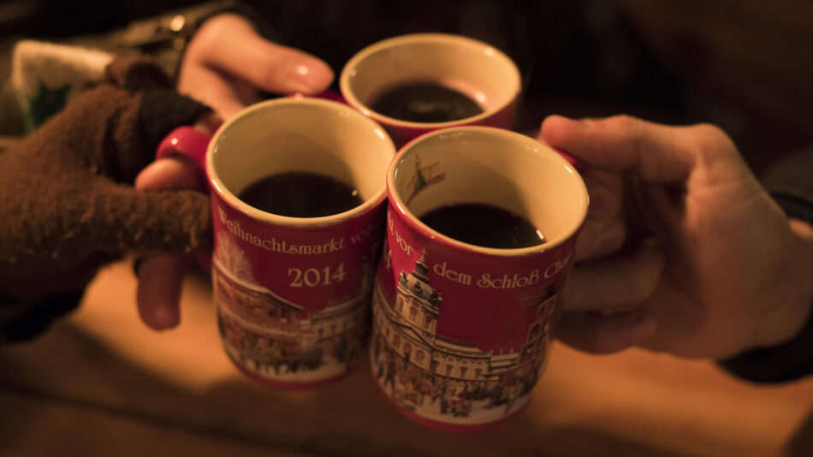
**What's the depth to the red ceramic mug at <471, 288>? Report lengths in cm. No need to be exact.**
Maybe 38 cm.

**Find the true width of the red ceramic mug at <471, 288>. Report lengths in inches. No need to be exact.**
roughly 3 in

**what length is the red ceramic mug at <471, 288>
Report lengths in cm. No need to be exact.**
It comes to about 12 cm.

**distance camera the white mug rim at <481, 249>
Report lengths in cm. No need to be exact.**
About 37 cm from the camera.

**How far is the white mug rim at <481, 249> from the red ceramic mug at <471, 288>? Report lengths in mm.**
roughly 19 mm

